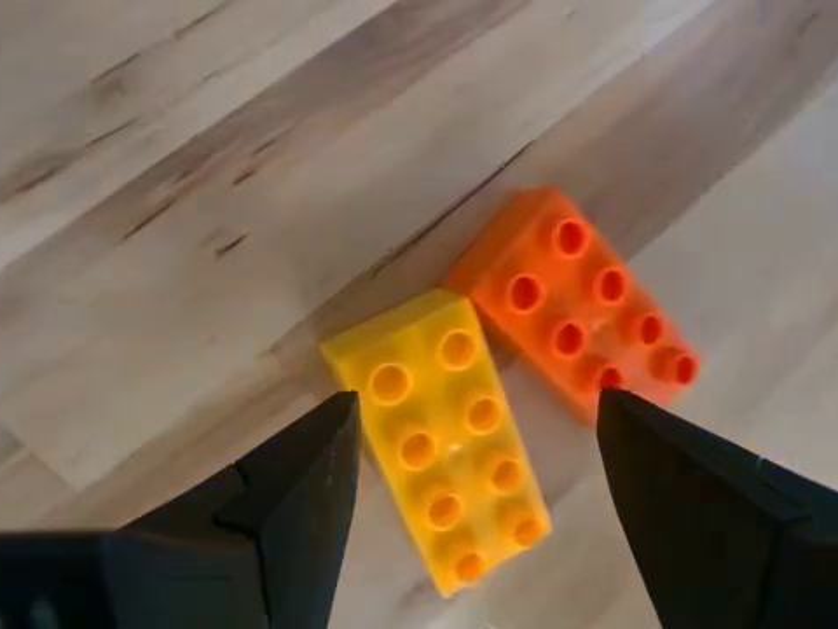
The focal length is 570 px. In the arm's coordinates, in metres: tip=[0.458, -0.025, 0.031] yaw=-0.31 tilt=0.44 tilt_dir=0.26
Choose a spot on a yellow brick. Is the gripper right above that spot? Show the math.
Yellow brick: pixel (447, 435)
Where the gripper would land: (452, 392)
Gap right in the image ≈ 0.000 m
Gap up in the image ≈ -0.009 m
Image right, in the arm's axes = (cos(yaw), sin(yaw)) = (cos(-0.31), sin(-0.31)) = (0.952, -0.305)
Image up, in the arm's axes = (-sin(yaw), cos(yaw)) = (0.305, 0.952)
Move = gap right × image right + gap up × image up = 0.000 × (0.952, -0.305) + (-0.009) × (0.305, 0.952) = (-0.003, -0.009) m
Target = tip + move = (0.458, -0.025) + (-0.003, -0.009) = (0.455, -0.034) m
Length of the move = √((-0.003)² + (-0.009)²) = 0.009 m
Lined up (within 0.02 m)? 0.009 < 0.02, so yes
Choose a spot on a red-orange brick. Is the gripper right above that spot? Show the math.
Red-orange brick: pixel (578, 301)
Where the gripper would land: (452, 392)
Gap right in the image ≈ 0.033 m
Gap up in the image ≈ 0.019 m
Image right, in the arm's axes = (cos(yaw), sin(yaw)) = (cos(-0.31), sin(-0.31)) = (0.952, -0.305)
Image up, in the arm's axes = (-sin(yaw), cos(yaw)) = (0.305, 0.952)
Move = gap right × image right + gap up × image up = 0.033 × (0.952, -0.305) + 0.019 × (0.305, 0.952) = (0.037, 0.008) m
Target = tip + move = (0.458, -0.025) + (0.037, 0.008) = (0.495, -0.017) m
Length of the move = √(0.037² + 0.008²) = 0.038 m
Lined up (within 0.02 m)? 0.038 ≥ 0.02, so no
